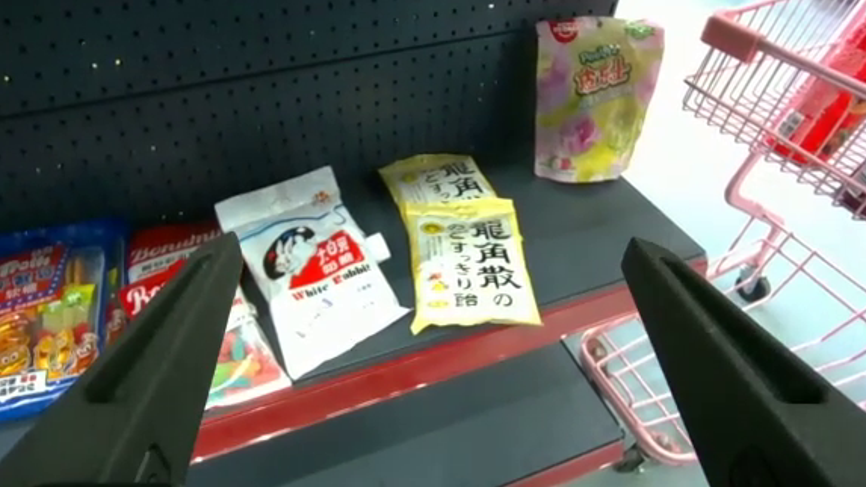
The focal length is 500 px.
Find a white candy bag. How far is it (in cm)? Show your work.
Pixel: (310, 259)
Endpoints: (261, 289), (362, 234)
Apparent size = sqrt((362 - 261)^2 + (289 - 234)^2) = 115 px
Physical size: about 12.3 cm
Distance from the camera = focal length * physical size / apparent size = 500 * 12.3 / 115 = 53.5 cm
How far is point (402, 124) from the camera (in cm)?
65.4
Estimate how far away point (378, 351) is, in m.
0.495
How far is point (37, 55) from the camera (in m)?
0.461
